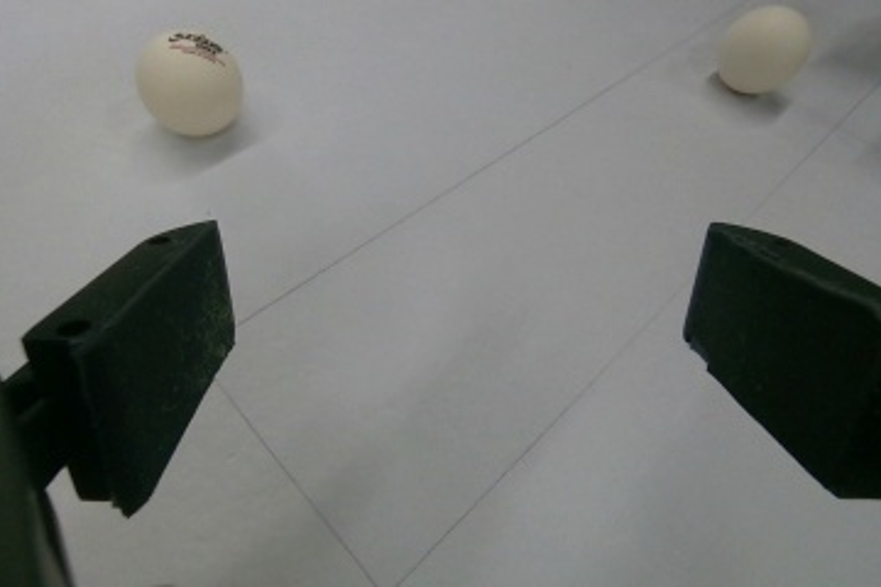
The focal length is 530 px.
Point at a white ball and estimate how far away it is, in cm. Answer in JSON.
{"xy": [189, 77], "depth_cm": 19.3}
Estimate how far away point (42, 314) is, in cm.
17.1
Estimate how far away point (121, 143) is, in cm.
21.7
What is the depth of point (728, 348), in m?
0.088
